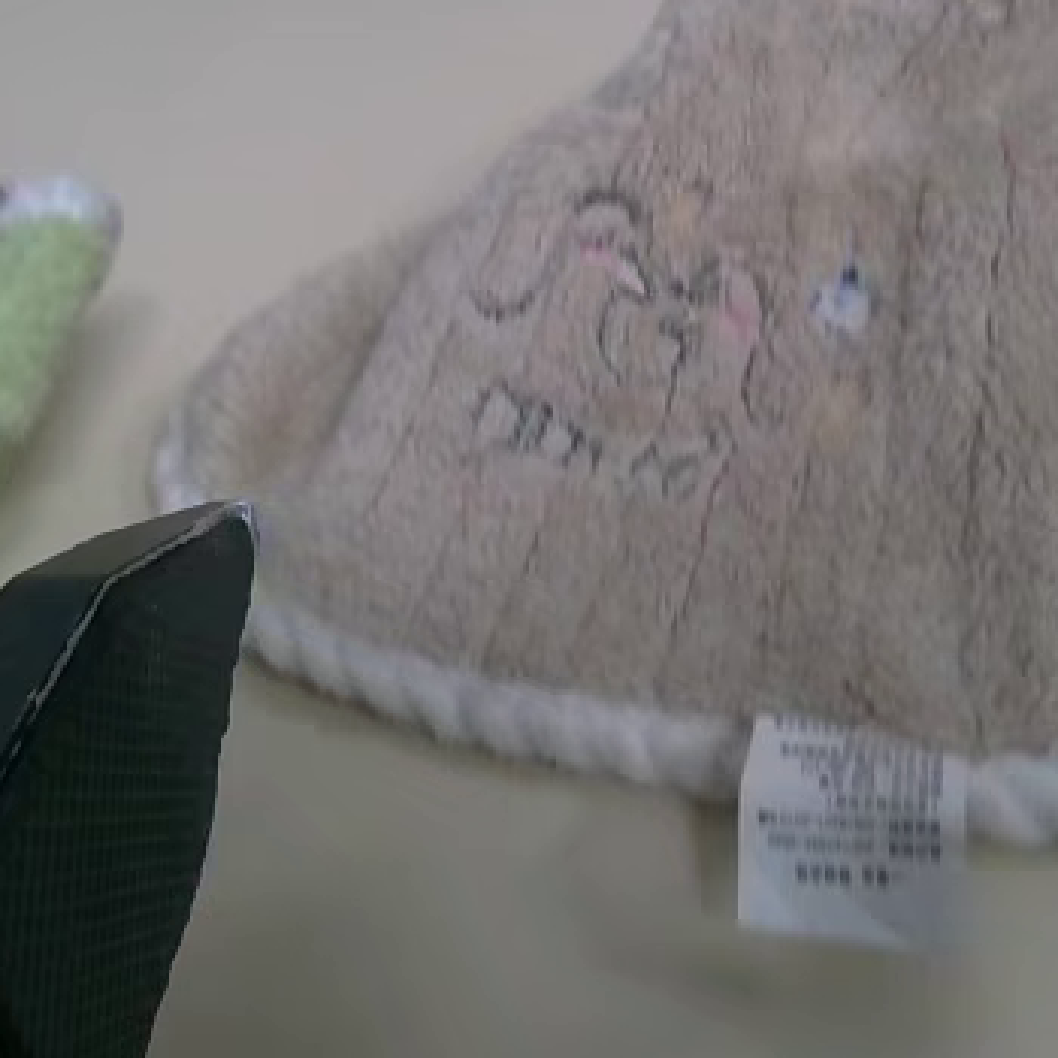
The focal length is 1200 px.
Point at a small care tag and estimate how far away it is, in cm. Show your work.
Pixel: (847, 814)
Edges: (740, 820), (962, 848)
Apparent size = √((962 - 740)² + (848 - 820)²) = 224 px
True size ≈ 2.4 cm
Distance = focal length × true size / apparent size = 1200 × 2.4 / 224 = 12.9 cm
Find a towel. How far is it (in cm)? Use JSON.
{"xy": [962, 222], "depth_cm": 19.1}
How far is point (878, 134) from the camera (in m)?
0.21
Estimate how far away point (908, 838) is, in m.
0.13
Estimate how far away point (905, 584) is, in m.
0.15
